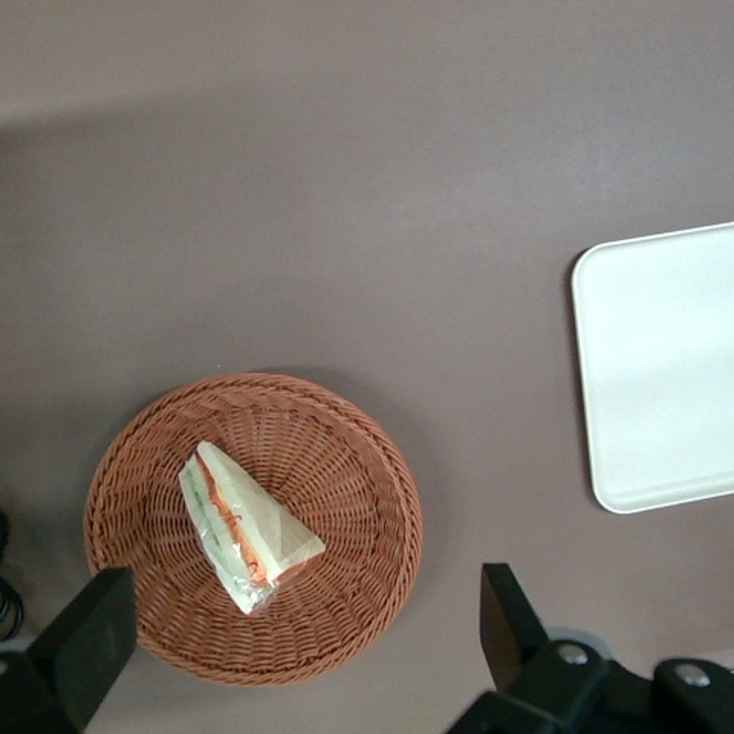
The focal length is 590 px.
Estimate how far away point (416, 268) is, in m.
0.54
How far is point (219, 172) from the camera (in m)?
0.52
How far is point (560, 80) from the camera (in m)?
0.52
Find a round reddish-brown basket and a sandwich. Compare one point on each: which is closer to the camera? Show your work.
Round reddish-brown basket: pixel (136, 461), depth ~ 51.9 cm
Sandwich: pixel (246, 529), depth ~ 46.9 cm
Comparison: 46.9 < 51.9
Closer: sandwich
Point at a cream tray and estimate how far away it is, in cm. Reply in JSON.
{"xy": [717, 367], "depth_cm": 57.4}
